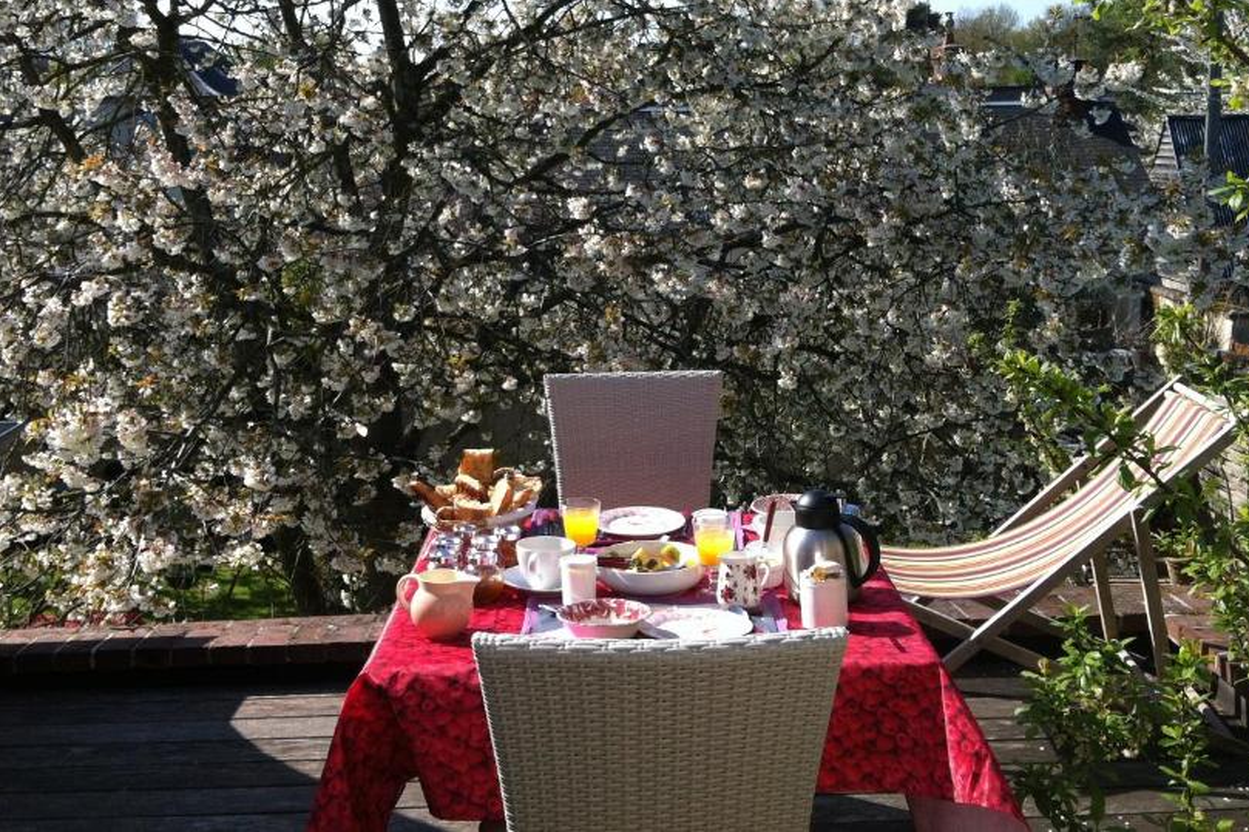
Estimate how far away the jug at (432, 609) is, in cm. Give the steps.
Endpoints: (397, 599), (474, 599)
True size ≈ 13.7 cm
Apparent size = 474 - 397 = 77 px
Focal length ≈ 1340 px
Distance = focal length * true size / apparent size = 1340 * 13.7 / 77 = 238.4 cm
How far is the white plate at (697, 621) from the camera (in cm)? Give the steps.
Endpoints: (641, 623), (754, 625)
True size ≈ 20.6 cm
Apparent size = sqrt((754 - 641)^2 + (625 - 623)^2) = 113 px
Distance = focal length * true size / apparent size = 1340 * 20.6 / 113 = 244.3 cm
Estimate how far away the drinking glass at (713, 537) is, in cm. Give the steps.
Endpoints: (713, 508), (713, 566)
True size ≈ 12.4 cm
Apparent size = 566 - 508 = 58 px
Distance = focal length * true size / apparent size = 1340 * 12.4 / 58 = 286.5 cm
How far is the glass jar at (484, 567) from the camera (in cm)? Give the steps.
Endpoints: (483, 532), (488, 604)
True size ≈ 14.6 cm
Apparent size = sqrt((488 - 483)^2 + (604 - 532)^2) = 72 px
Distance = focal length * true size / apparent size = 1340 * 14.6 / 72 = 271.7 cm
